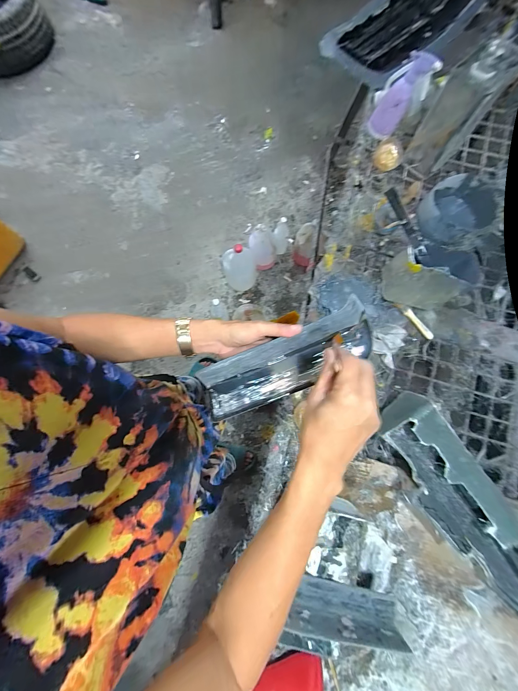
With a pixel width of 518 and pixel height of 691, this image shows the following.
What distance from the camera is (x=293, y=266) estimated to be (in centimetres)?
150.9

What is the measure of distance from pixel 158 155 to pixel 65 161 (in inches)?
21.28

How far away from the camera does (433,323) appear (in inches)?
28.44

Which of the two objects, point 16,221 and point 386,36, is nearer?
point 386,36

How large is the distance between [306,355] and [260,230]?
1066 millimetres

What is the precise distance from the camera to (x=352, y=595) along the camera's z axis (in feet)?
1.633

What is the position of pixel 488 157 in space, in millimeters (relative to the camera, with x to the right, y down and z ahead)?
(712, -582, 824)

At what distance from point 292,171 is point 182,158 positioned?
68.8 centimetres

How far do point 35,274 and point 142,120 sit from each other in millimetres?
1142

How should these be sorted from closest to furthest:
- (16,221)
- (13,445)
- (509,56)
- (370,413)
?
(13,445)
(370,413)
(509,56)
(16,221)

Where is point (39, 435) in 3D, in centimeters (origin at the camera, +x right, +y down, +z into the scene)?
(-16.7, 6.9, 20.2)

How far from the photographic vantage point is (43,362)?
250 mm

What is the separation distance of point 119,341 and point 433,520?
679 mm

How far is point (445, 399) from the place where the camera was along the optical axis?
0.699 meters

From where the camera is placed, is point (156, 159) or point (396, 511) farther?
point (156, 159)

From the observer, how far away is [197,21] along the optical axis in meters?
1.807

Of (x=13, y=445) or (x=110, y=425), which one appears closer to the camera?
(x=13, y=445)

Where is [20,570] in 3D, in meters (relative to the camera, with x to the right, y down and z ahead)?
(-0.141, 0.132, 0.156)

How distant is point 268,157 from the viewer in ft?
5.284

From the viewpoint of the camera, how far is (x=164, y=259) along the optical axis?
1.494 meters

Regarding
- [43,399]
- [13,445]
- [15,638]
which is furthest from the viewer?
[43,399]

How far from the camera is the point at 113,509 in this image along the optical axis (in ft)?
0.785

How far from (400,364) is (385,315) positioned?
136mm
